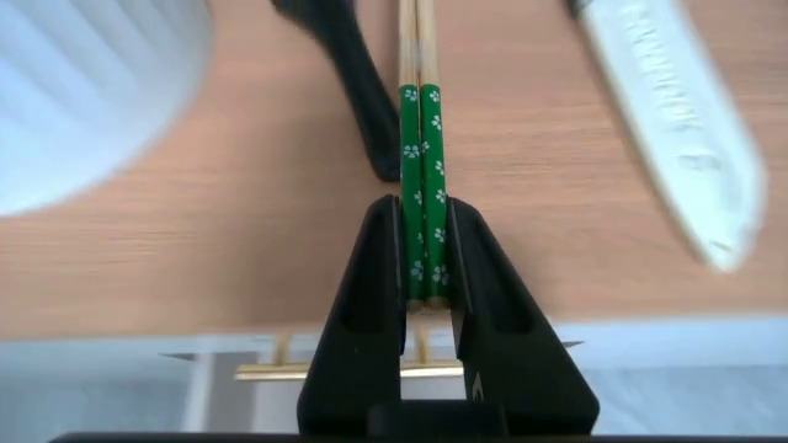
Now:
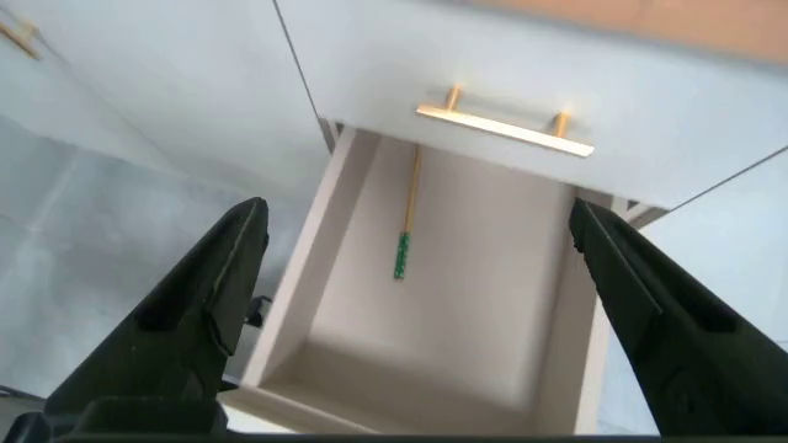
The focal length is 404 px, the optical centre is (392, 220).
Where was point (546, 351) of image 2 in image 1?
out of view
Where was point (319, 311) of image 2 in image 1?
out of view
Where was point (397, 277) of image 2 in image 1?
out of view
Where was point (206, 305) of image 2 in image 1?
on the gripper
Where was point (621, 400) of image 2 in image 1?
out of view
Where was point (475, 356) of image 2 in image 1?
out of view
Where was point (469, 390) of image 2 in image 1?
out of view
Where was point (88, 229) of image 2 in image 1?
out of view
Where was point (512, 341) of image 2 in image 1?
out of view
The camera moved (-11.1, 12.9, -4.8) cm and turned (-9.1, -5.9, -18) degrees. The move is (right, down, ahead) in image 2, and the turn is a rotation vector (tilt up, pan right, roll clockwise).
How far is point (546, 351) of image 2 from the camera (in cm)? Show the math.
Match in image 1: out of view, so can't triangulate
Estimated depth ≈ 54.3 cm
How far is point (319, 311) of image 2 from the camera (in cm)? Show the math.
Match in image 1: out of view, so can't triangulate
Estimated depth ≈ 57.6 cm
